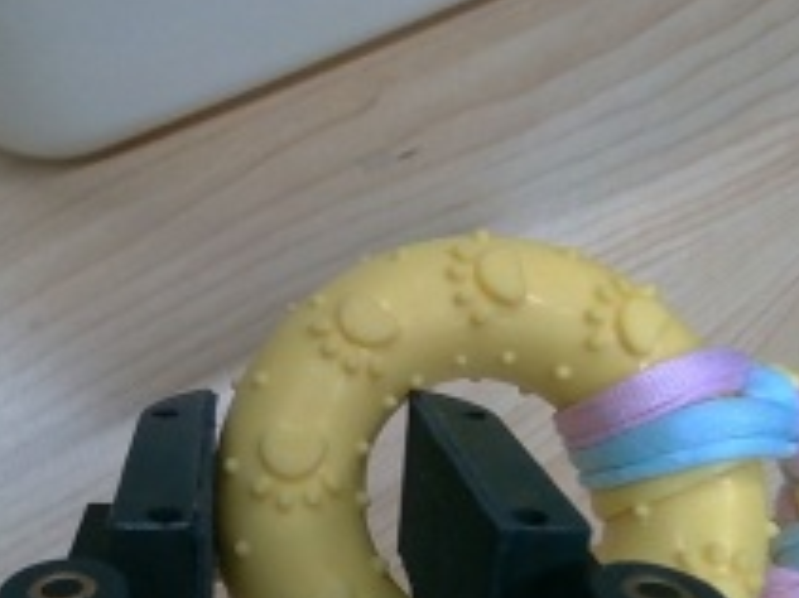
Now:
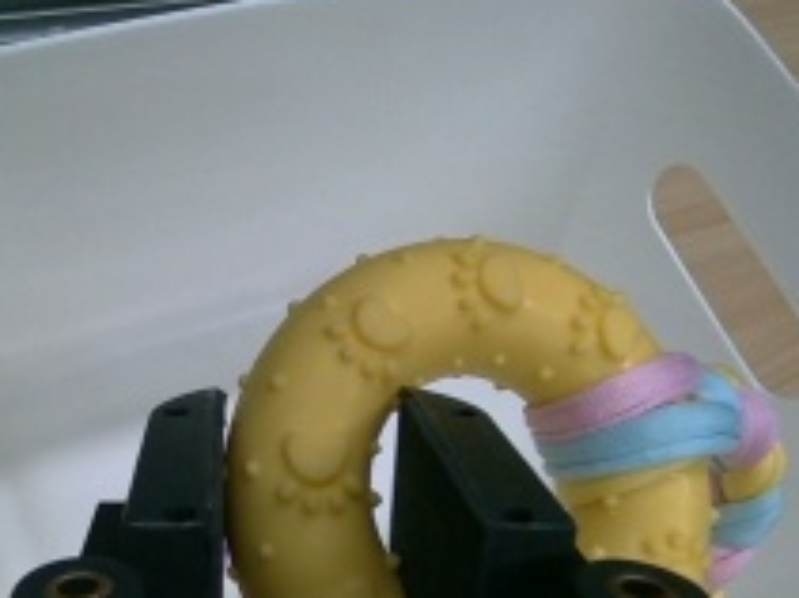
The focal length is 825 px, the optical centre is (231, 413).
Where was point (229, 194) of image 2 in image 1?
out of view
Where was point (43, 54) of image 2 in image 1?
out of view
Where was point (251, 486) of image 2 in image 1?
moved
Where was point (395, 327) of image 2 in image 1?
moved
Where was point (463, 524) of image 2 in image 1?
on the gripper
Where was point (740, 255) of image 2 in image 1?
out of view
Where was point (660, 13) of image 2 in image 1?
out of view
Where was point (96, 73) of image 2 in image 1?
out of view
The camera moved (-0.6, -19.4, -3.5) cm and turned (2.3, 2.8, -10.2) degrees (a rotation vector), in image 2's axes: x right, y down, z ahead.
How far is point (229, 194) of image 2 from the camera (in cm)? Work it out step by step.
Same point in image 1: out of view, so can't triangulate
Depth ≈ 27.0 cm
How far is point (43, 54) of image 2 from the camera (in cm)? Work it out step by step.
Same point in image 1: out of view, so can't triangulate
Depth ≈ 18.9 cm
